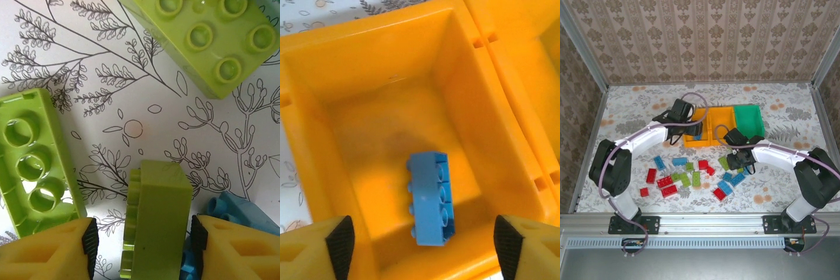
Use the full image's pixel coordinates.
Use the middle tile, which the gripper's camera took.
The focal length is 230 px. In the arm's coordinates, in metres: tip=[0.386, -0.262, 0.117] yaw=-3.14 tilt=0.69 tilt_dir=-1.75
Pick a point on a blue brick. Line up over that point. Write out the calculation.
Blue brick: pixel (431, 198)
Going straight down, the gripper lands at: (408, 212)
Gap right in the image ≈ 0.014 m
Gap up in the image ≈ 0.010 m
Image right, in the arm's axes = (cos(yaw), sin(yaw)) = (cos(-3.14), sin(-3.14)) = (-1.000, -0.002)
Image up, in the arm's axes = (-sin(yaw), cos(yaw)) = (0.002, -1.000)
Move = gap right × image right + gap up × image up = 0.014 × (-1.000, -0.002) + 0.010 × (0.002, -1.000) = (-0.014, -0.010) m
New position = tip + move = (0.386, -0.262) + (-0.014, -0.010) = (0.372, -0.272) m
Distance to move = √((-0.014)² + (-0.010)²) = 0.017 m
Already lined up (within 0.02 m)? 0.017 < 0.02, so yes
